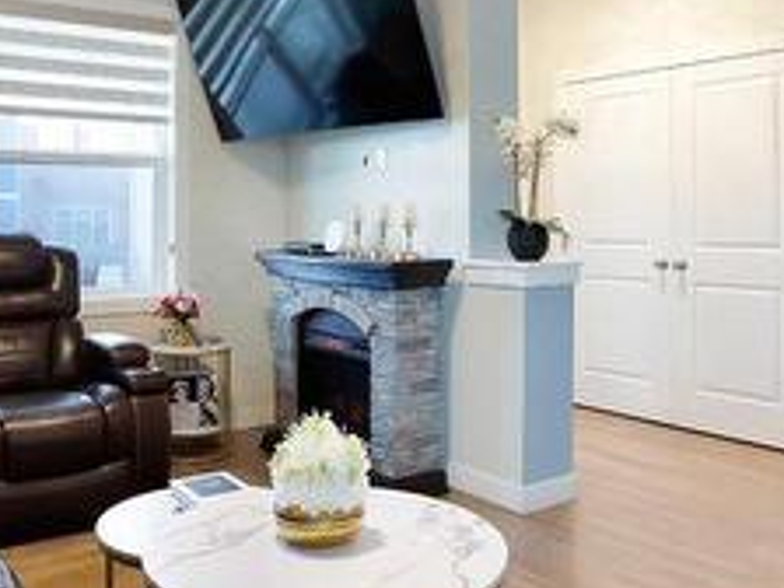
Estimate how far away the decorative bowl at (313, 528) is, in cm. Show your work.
Opposite edges: (277, 532), (361, 527)
True size ≈ 18.8 cm
Apparent size = √((361 − 277)² + (532 − 527)²) = 84 px
Focal length ≈ 840 px
Distance = focal length × true size / apparent size = 840 × 18.8 / 84 = 188.0 cm
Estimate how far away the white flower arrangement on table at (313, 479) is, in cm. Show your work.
Opposite edges: (319, 411), (319, 548)
True size ≈ 30.6 cm
Apparent size = 548 − 411 = 137 px
Distance = focal length × true size / apparent size = 840 × 30.6 / 137 = 187.6 cm
